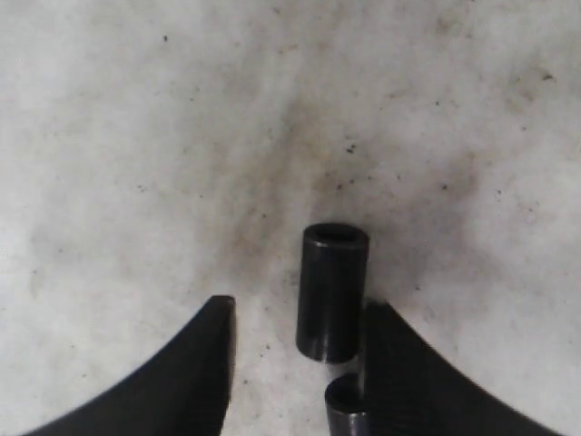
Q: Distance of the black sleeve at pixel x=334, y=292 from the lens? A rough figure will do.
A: 5in.
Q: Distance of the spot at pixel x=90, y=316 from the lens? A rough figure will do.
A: 6in.
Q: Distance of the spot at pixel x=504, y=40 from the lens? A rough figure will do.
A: 4in.
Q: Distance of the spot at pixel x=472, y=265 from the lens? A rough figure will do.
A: 5in.
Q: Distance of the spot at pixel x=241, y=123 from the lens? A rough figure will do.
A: 5in.
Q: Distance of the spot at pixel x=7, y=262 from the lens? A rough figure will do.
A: 6in.
